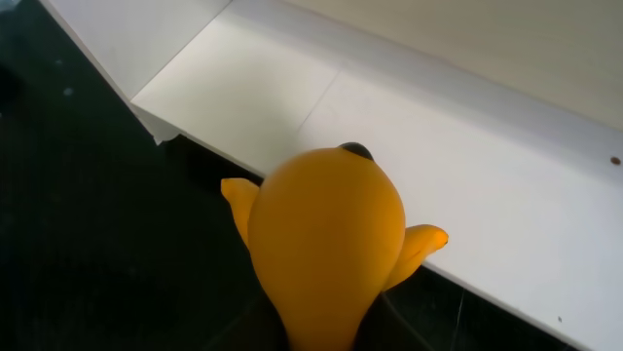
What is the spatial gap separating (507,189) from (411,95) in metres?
0.119

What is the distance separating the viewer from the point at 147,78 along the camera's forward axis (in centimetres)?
30.6

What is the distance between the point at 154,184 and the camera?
1.216 ft

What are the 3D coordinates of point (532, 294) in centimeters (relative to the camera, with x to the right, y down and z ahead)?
(16.1, 8.4, 22.1)

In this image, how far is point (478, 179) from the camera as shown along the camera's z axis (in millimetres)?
261

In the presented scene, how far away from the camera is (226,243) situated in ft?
1.110

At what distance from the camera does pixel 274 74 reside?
31.4cm

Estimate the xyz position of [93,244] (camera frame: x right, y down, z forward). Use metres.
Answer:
(-0.227, 0.073, 0.337)

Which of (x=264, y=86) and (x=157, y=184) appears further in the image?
(x=157, y=184)

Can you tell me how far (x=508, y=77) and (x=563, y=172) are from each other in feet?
0.325

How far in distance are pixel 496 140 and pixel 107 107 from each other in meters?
0.467

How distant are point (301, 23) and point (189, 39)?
0.122 m

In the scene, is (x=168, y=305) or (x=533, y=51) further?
(x=168, y=305)

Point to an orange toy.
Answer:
[327, 234]

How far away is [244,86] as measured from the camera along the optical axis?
1.008 feet

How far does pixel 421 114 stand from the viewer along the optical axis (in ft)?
0.960

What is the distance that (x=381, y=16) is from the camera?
316 mm

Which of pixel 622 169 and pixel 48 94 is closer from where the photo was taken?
pixel 622 169
